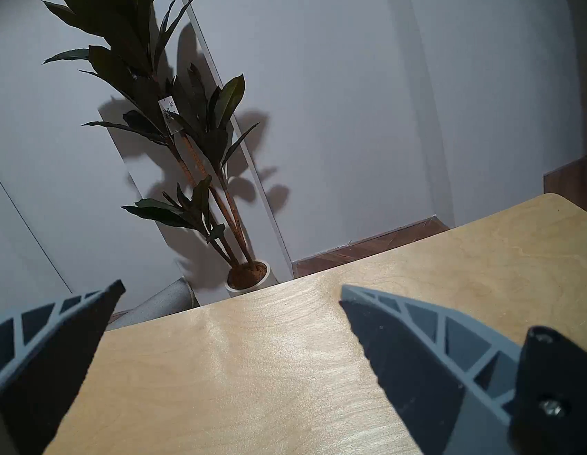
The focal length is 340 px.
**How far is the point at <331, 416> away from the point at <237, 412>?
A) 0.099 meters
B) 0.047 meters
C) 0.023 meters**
A

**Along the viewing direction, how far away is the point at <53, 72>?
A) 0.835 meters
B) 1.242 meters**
B

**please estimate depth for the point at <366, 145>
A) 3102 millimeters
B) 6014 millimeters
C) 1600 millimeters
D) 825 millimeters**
C

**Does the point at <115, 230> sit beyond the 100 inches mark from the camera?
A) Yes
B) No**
B

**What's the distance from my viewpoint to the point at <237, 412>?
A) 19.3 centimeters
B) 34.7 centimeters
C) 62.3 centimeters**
B

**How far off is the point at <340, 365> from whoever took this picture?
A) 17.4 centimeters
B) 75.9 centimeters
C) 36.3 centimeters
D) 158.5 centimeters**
C

